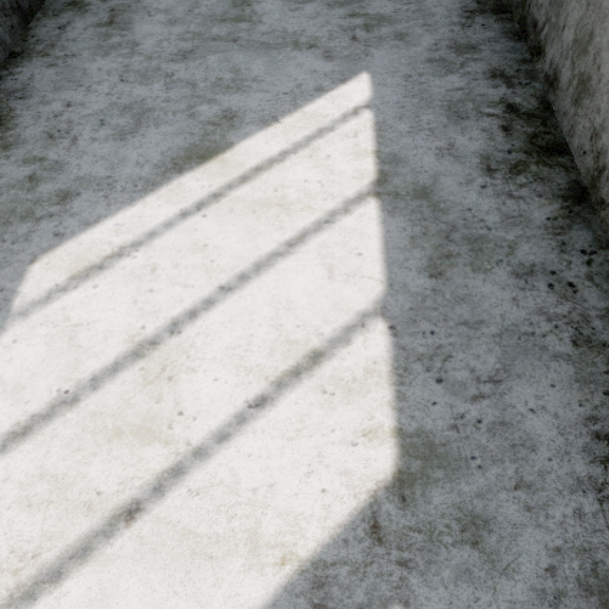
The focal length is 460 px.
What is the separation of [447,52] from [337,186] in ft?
4.65

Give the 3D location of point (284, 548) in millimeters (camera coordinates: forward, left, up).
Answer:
(1384, 62, -769)

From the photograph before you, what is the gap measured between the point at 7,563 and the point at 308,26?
345 cm

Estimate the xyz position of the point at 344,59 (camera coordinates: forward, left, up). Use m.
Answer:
(3.03, -0.26, 1.54)

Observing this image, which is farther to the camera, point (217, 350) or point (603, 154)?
point (603, 154)

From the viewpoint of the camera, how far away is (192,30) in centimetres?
336

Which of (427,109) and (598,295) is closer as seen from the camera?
(598,295)

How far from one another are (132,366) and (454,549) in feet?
4.36

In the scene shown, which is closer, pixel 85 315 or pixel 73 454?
pixel 73 454

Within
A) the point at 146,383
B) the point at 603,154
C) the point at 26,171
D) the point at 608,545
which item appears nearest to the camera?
the point at 608,545

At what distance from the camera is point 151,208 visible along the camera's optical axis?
2.33 m

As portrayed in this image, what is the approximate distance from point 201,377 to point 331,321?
563mm

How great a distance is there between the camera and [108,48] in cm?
328

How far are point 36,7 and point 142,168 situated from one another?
7.14 feet

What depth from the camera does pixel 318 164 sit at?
245 cm

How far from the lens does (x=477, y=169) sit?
236 cm

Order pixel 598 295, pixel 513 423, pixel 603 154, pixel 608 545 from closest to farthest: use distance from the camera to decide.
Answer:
pixel 608 545 < pixel 513 423 < pixel 598 295 < pixel 603 154

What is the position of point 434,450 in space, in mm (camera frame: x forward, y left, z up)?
(1536, -450, -509)

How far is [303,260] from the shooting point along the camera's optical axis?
2074 mm

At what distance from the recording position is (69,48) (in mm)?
3307

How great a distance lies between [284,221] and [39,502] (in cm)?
150

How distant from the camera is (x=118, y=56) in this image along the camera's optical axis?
3.21 m

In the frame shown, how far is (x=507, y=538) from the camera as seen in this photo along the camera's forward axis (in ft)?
4.47
